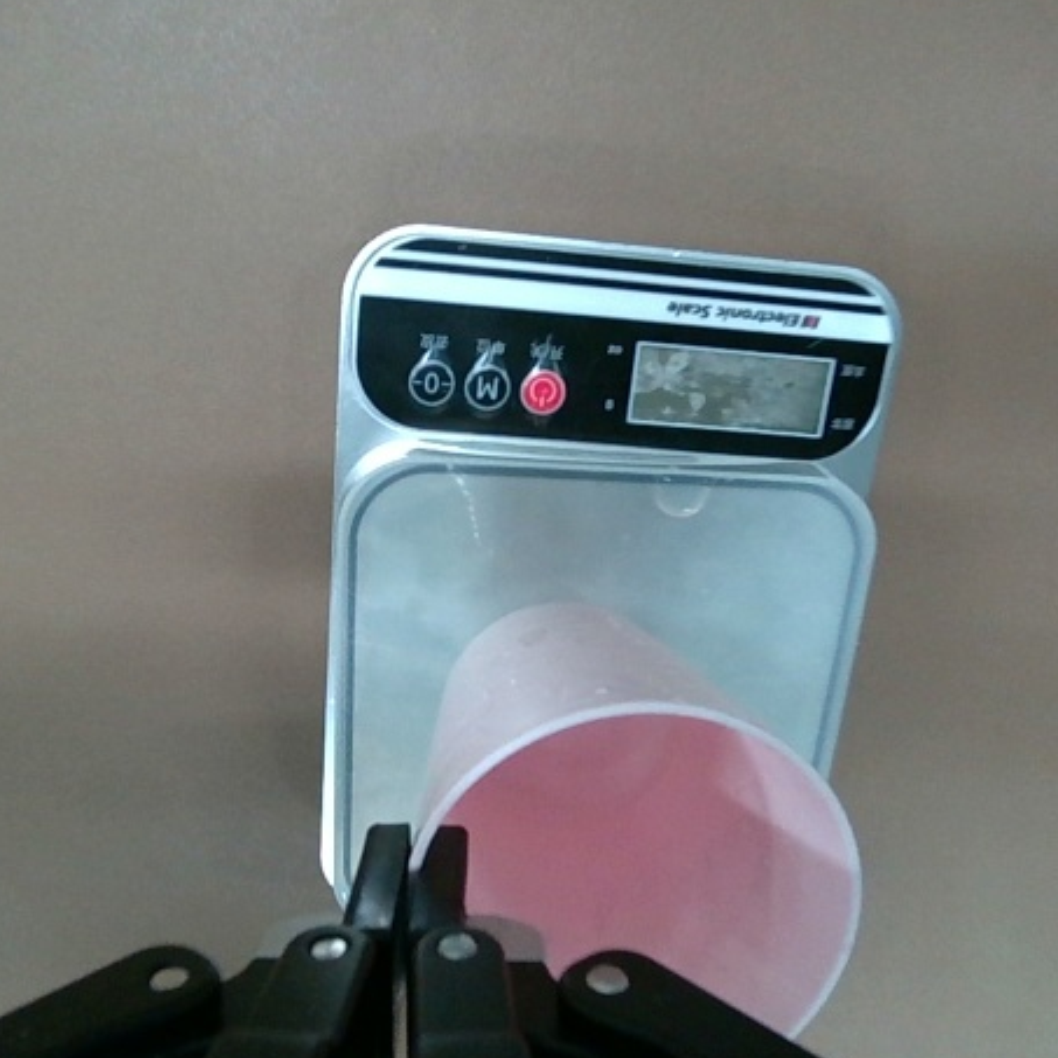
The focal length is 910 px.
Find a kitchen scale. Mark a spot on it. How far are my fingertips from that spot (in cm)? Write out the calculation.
Where the fingertips would meet: at (415, 882), depth ≈ 16.4 cm
Kitchen scale: at (634, 430), depth ≈ 24.2 cm
Forward = object depth - fingertip depth = 24.2 - 16.4 = 7.8 cm
Right of the fingertips ≈ 5.4 cm
Down from the fingertips ≈ -9.1 cm
Distance = √(forward² + right² + down²) = √(7.8² + 5.4² + (-9.1)²) = 13.1 cm
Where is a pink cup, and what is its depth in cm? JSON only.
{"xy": [638, 820], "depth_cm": 21.5}
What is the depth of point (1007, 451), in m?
0.272
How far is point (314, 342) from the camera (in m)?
0.248
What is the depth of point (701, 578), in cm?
24.2
